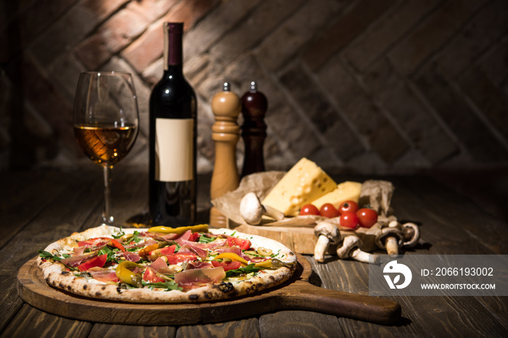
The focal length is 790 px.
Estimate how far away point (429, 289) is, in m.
0.972
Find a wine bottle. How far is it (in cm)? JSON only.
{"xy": [172, 140], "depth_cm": 117.3}
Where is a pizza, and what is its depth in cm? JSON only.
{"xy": [165, 264], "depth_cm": 93.3}
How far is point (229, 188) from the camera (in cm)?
128.0
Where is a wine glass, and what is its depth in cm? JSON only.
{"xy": [106, 121], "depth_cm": 114.9}
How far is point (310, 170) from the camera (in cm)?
126.3
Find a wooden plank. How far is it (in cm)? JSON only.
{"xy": [203, 312], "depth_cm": 85.2}
